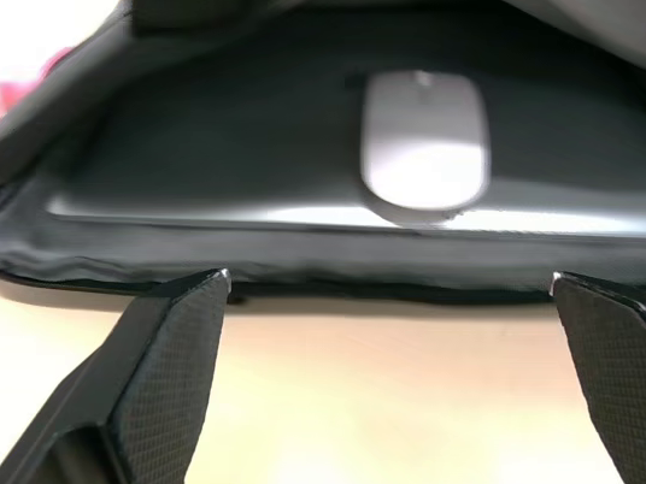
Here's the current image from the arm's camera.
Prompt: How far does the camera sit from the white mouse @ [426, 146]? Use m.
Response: Approximately 0.200 meters

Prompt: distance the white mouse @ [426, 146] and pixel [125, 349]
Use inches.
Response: Approximately 6.3 inches

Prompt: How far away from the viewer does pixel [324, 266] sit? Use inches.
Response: Approximately 7.2 inches

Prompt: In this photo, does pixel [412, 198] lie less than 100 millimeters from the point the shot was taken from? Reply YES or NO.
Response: NO

